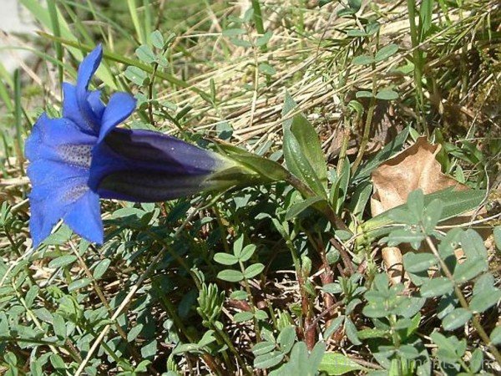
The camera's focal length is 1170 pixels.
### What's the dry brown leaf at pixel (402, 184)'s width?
24 millimeters

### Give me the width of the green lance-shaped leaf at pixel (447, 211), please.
7 millimeters

